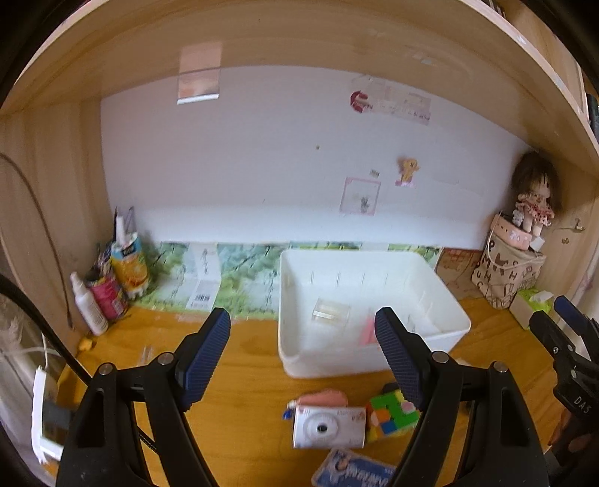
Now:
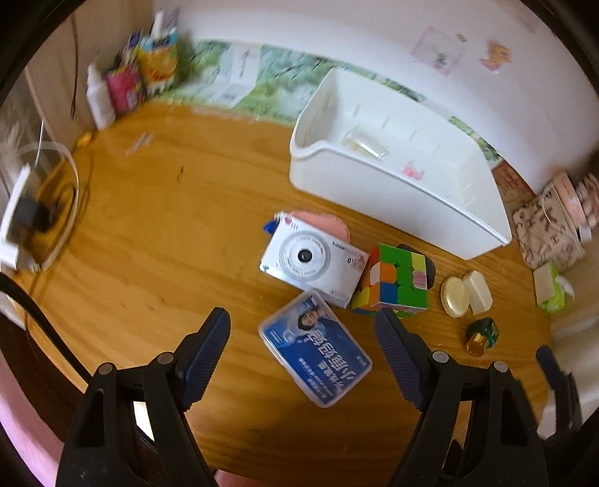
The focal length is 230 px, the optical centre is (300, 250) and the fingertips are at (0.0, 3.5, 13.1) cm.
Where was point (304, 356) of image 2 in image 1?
[349, 484]
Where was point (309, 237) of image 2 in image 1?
[320, 415]
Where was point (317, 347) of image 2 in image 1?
[355, 477]
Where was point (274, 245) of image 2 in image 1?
[298, 429]
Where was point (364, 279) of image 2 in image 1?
[368, 423]
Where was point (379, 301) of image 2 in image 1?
[384, 434]
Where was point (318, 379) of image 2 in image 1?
out of view
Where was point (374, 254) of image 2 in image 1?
[368, 406]
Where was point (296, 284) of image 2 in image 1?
[324, 446]
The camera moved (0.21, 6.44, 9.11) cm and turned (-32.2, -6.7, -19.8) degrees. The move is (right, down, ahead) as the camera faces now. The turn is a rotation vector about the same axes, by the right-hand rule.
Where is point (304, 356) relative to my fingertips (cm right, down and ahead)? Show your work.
Match in image 1: (349, 484)
Lens distortion: too large to triangulate
Depth by eye ≈ 16.1 cm
Right of the camera ≈ 0.3 cm
Down from the camera ≈ 8.0 cm
Offset = (right, down, depth) − fingertips = (0.3, 8.0, 16.1) − (0.0, 3.5, 13.1) = (0.3, 4.5, 3.0) cm
Is that point where the fingertips would close? no
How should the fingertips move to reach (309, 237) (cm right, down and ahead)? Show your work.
Match in image 1: (320, 415)
Lens distortion: too large to triangulate
Depth by eye ≈ 20.1 cm
Right of the camera = (x − centre x) × depth ÷ focal length = (309 − 300) × 20.1 ÷ 230 = 0.8 cm
Down from the camera = (y − centre y) × depth ÷ focal length = (237 − 250) × 20.1 ÷ 230 = -1.1 cm
Offset = (right, down, depth) − fingertips = (0.8, -1.1, 20.1) − (0.0, 3.5, 13.1) = (0.8, -4.6, 7.0) cm
Is that point where the fingertips would close? no
